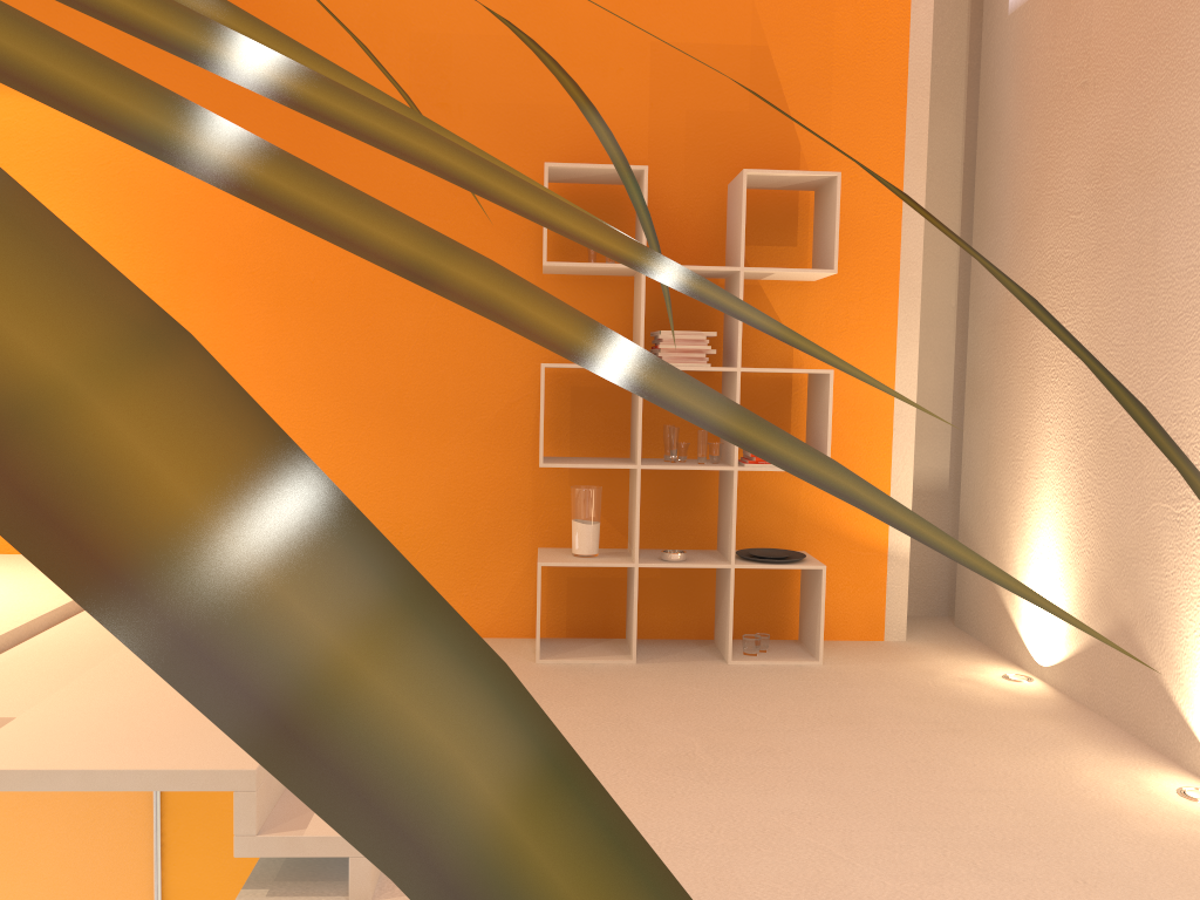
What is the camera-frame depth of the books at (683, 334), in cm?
430.4
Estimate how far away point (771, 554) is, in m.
4.38
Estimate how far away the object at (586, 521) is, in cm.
434.9
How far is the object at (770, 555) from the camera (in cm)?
439.1
